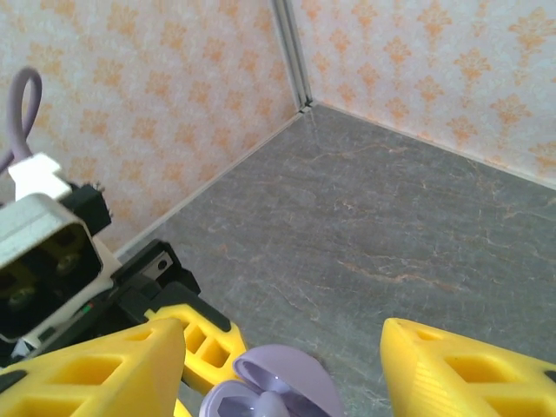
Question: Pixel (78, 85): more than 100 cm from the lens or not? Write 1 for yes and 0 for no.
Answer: 0

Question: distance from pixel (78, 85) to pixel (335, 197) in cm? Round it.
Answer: 50 cm.

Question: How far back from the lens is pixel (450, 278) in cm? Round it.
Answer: 49 cm.

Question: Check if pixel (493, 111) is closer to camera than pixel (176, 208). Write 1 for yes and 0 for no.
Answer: 1

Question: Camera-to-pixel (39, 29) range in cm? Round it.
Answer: 53 cm.

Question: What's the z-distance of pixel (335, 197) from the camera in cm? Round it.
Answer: 65 cm.

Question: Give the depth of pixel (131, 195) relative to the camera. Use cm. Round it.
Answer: 75 cm.

